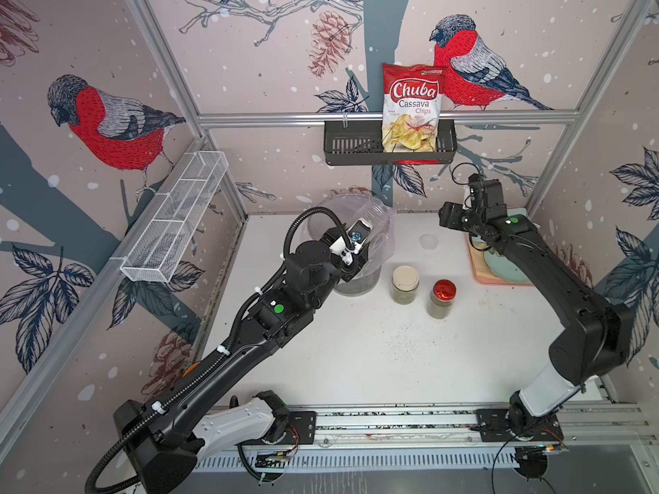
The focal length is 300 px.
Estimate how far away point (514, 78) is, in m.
0.900
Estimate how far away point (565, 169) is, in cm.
105.7
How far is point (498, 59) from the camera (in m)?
0.864
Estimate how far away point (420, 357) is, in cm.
86.1
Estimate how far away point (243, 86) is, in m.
0.913
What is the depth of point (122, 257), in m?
0.642
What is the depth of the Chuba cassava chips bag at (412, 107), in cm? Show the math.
Physical size ≈ 16.9 cm
Edge pixels: (383, 107), (441, 107)
Apparent size = 441 - 383 = 58 px
Depth = focal length × physical size / apparent size = 300 × 16.9 / 58 = 87.4 cm
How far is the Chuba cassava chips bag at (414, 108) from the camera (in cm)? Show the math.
Physical size ≈ 24.8 cm
Edge pixels: (414, 64), (414, 152)
Apparent size = 152 - 64 = 88 px
Depth = focal length × physical size / apparent size = 300 × 24.8 / 88 = 84.5 cm
